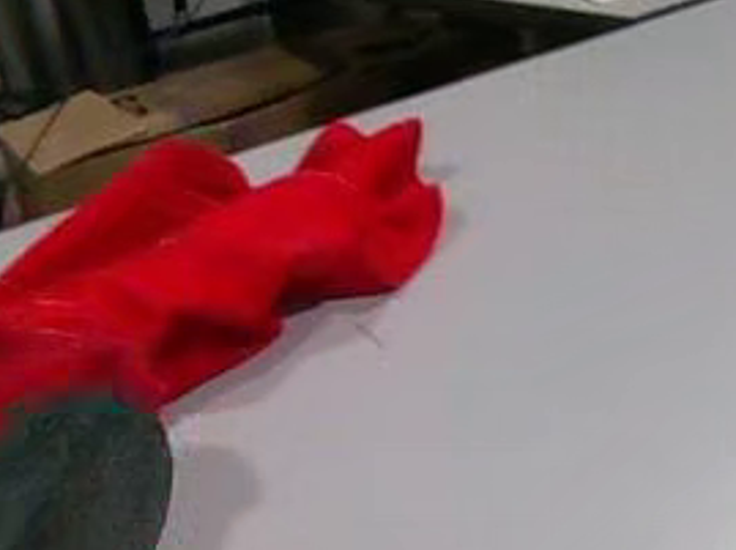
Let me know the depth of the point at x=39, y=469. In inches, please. 3.2 in
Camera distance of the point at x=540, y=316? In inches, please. 16.7 in
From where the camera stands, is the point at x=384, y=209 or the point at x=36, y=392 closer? The point at x=36, y=392
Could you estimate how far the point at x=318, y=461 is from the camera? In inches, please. 14.1 in
